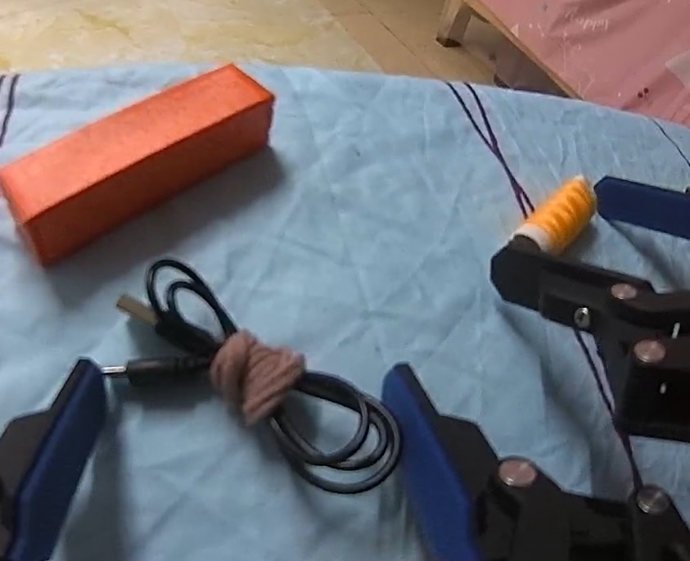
- Need to know if pixel [191, 465] is further from the camera than pixel [620, 190]. Yes or no?
- no
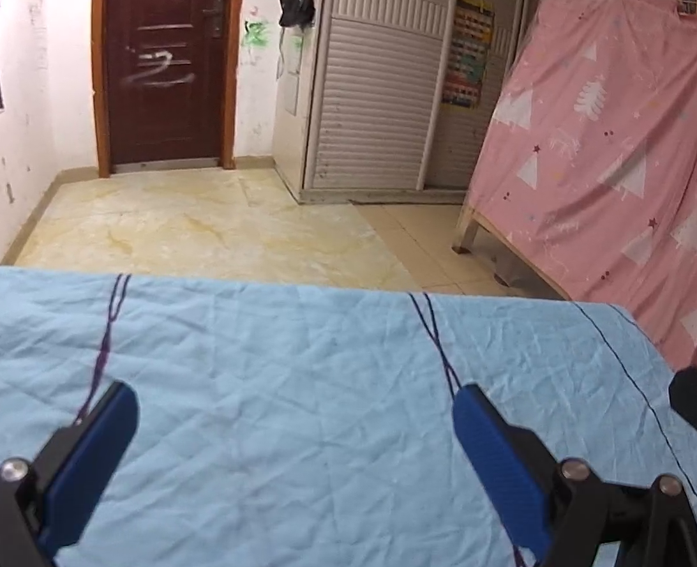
- Need to know if pixel [27, 444] is further from the camera than pixel [282, 2]. Yes or no?
- no
